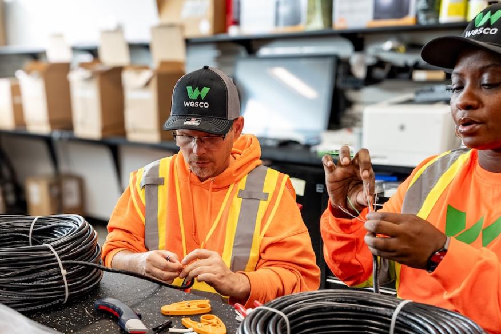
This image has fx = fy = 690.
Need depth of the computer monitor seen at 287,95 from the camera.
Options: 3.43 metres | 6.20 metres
3.43 metres
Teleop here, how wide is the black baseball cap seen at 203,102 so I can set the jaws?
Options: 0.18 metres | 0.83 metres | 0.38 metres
0.18 metres
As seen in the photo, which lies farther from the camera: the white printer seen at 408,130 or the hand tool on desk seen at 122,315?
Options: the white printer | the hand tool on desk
the white printer
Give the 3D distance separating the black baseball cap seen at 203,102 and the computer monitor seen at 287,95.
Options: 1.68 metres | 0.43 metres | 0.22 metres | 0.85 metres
1.68 metres
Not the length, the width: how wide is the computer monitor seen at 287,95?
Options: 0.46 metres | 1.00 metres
0.46 metres
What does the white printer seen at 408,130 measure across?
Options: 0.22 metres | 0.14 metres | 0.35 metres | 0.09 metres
0.35 metres
